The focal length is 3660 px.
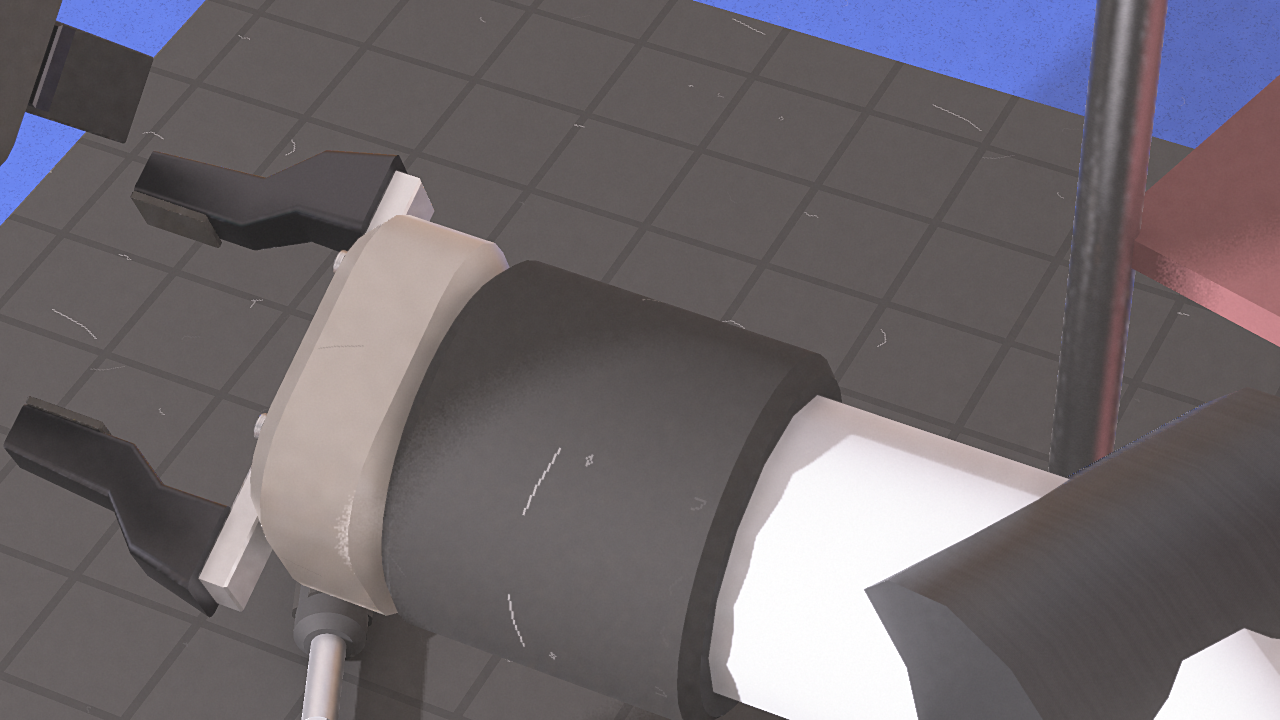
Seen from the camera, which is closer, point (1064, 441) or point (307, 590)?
point (1064, 441)

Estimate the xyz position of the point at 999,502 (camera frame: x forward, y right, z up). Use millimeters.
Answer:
(624, 61, -24)

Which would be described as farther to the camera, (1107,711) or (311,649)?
(311,649)

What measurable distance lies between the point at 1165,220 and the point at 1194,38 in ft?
6.22

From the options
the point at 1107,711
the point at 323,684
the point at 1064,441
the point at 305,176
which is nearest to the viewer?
the point at 1107,711

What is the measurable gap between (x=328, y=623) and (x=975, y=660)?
0.38 meters

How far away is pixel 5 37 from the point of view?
0.66 meters

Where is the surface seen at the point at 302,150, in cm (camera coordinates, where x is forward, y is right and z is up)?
(111.7, -10.3, 6.4)

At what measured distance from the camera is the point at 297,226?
692mm

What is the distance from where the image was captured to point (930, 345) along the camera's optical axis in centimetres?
105.4

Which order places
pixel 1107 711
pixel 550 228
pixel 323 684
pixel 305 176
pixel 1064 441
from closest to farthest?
1. pixel 1107 711
2. pixel 305 176
3. pixel 1064 441
4. pixel 323 684
5. pixel 550 228

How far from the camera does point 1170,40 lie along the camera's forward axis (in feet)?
8.41

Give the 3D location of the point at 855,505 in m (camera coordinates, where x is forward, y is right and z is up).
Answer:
(0.624, 0.037, -0.025)

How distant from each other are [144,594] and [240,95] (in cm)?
21.0

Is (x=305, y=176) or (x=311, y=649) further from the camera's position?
(x=311, y=649)

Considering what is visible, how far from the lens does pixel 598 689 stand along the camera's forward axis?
65.0cm

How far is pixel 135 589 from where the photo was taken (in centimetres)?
98.7

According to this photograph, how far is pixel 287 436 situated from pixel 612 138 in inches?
19.14

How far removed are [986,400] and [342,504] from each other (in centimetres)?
42.4

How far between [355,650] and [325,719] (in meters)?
0.03

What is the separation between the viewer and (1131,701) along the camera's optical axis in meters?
0.59

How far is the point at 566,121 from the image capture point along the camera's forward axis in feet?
3.70

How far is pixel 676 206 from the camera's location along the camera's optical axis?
3.602ft
